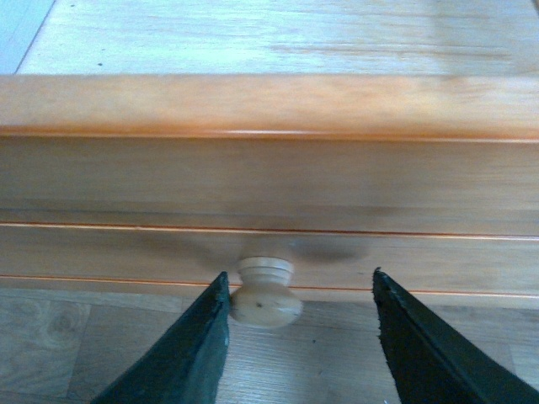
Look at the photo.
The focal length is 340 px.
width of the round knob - 1.7 cm
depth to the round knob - 9.5 cm
